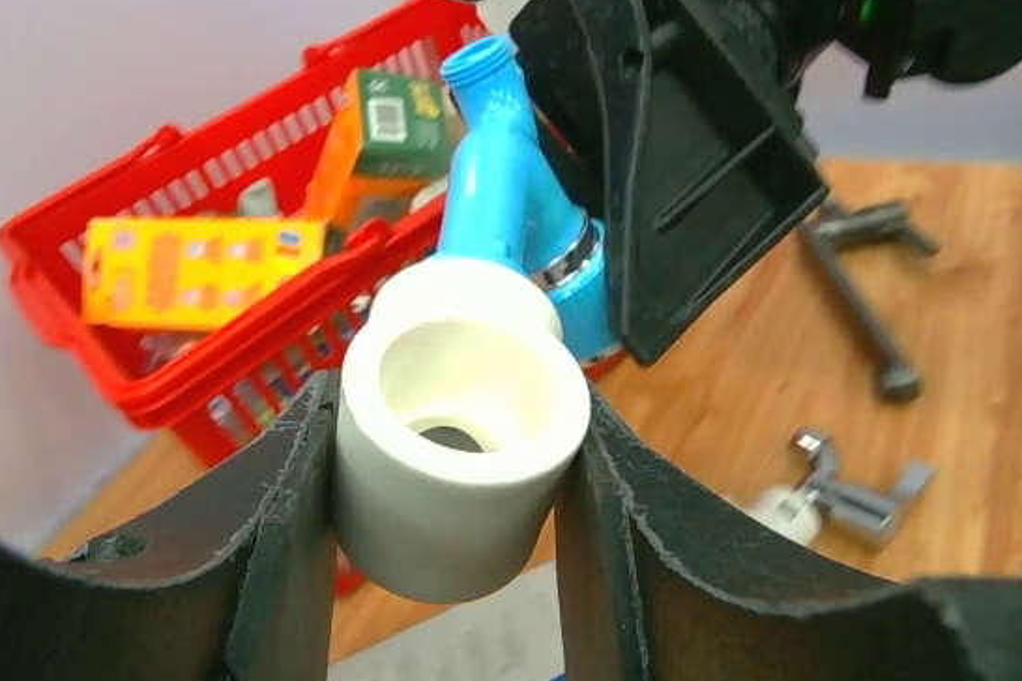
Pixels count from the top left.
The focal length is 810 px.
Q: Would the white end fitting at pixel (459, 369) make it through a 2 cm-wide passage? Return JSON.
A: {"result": false}
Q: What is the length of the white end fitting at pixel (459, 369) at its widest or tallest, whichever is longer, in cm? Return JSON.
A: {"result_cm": 5.0}
